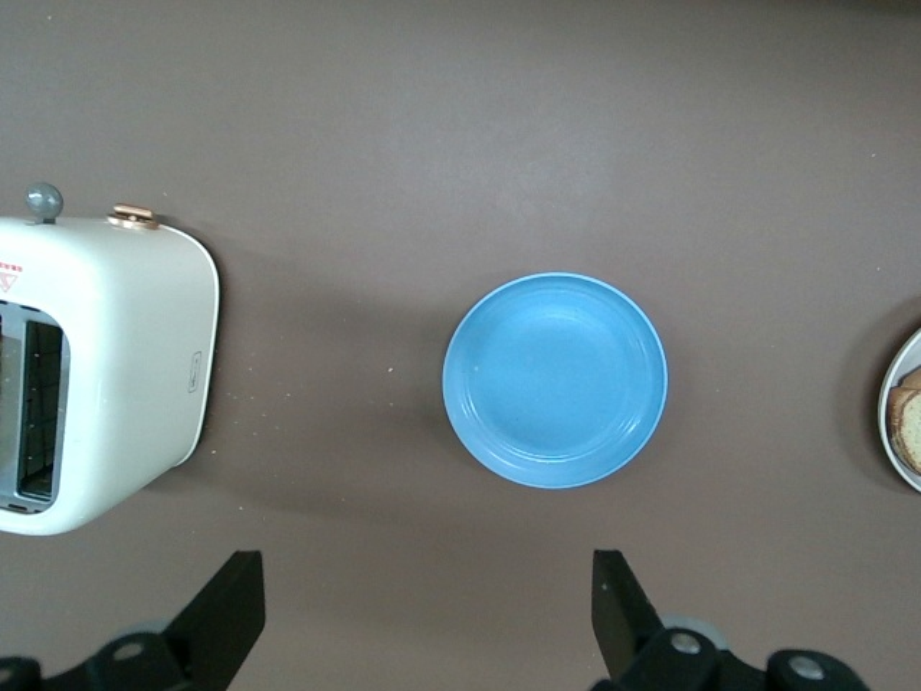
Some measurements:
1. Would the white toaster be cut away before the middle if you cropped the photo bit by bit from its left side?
yes
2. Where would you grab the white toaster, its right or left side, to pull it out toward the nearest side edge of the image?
left
